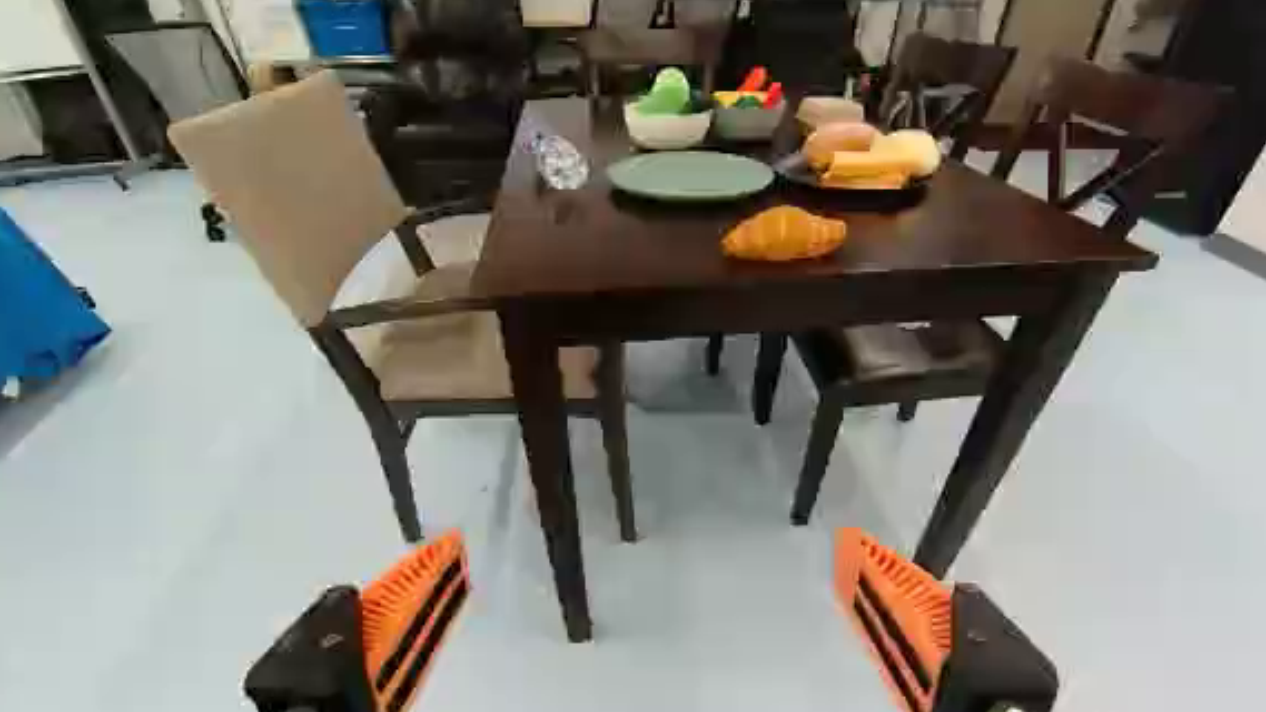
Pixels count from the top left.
(1) Length of the croissant at (786, 234)? Measure in centimeters. Format: JSON
Solution: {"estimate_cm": 13.3}
(2) Which has the larger distance to the camera, the white bowl at (653, 130) or the black plate at (868, 201)? Format: JSON
Solution: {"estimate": "white bowl"}
(3) the croissant at (786, 234) how wide
Measure in centimeters. Format: JSON
Solution: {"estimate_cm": 6.0}
